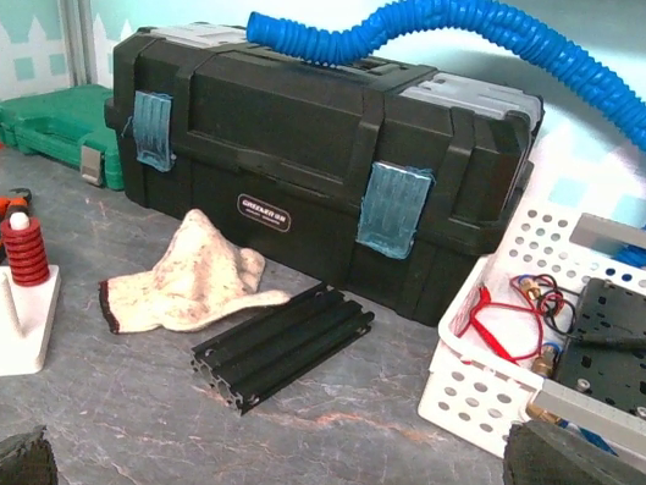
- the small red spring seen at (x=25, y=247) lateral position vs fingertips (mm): left 189
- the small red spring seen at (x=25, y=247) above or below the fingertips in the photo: above
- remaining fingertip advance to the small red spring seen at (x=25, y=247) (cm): 26.7
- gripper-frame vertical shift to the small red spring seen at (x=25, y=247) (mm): down 64
